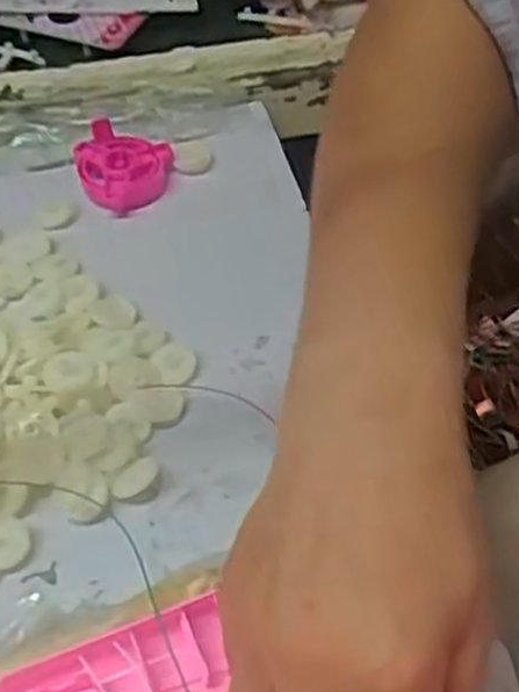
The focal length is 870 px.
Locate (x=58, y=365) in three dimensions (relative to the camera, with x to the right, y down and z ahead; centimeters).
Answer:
(-9.3, 1.0, 42.3)

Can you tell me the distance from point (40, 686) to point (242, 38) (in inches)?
17.75

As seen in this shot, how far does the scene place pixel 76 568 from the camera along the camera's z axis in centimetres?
37.5

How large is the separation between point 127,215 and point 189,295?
3.20 inches

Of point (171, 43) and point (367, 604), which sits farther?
point (171, 43)

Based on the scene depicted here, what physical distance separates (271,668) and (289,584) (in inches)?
0.96

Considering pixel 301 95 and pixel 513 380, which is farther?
pixel 513 380

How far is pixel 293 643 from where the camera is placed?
0.24m

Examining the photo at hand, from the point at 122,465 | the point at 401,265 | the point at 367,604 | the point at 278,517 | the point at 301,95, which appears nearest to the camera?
the point at 367,604

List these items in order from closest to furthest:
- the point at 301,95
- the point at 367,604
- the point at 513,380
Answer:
the point at 367,604
the point at 301,95
the point at 513,380

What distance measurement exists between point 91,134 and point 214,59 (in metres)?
0.10

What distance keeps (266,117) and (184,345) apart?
201 mm

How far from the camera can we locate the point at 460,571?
24.2cm

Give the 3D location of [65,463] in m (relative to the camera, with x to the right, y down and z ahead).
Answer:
(-0.086, 0.053, 0.396)

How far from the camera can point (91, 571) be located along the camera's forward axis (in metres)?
0.37

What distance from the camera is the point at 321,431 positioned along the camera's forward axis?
26.5 centimetres

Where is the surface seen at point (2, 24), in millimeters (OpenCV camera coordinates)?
(-166, -209, 625)

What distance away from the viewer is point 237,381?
438mm

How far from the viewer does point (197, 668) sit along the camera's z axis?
0.31m

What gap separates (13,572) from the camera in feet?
1.23

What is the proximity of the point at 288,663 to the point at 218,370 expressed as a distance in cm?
21.7

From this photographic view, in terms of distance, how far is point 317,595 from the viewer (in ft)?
0.79

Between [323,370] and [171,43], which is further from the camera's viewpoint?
[171,43]
